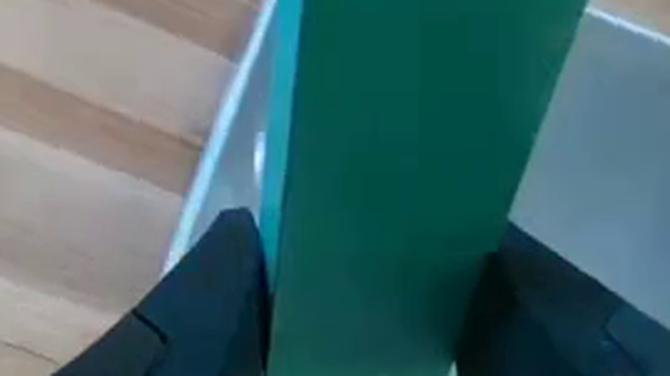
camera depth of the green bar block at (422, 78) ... 7.3 cm
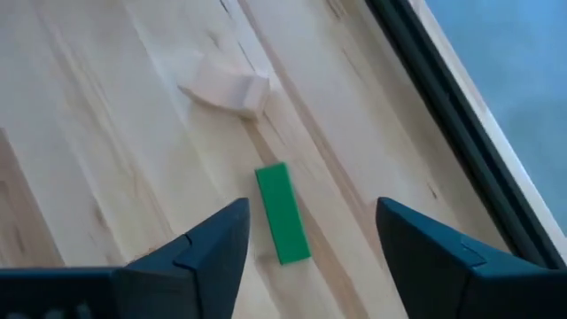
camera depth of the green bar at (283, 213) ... 22.0 cm
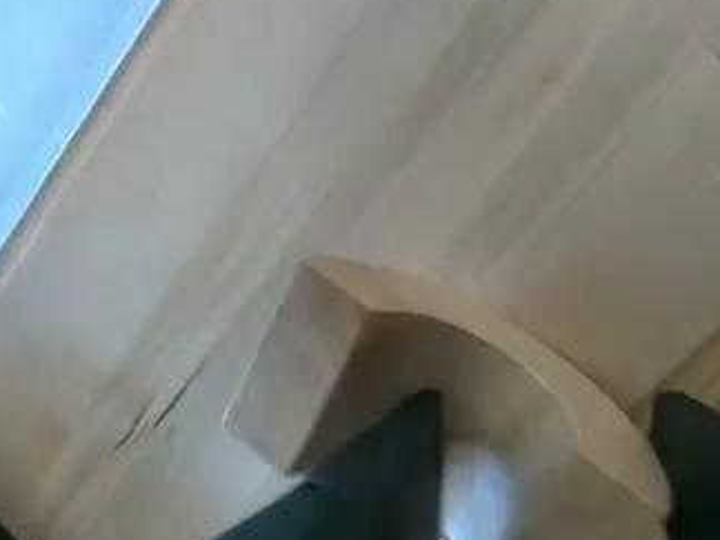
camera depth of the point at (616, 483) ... 8.4 cm
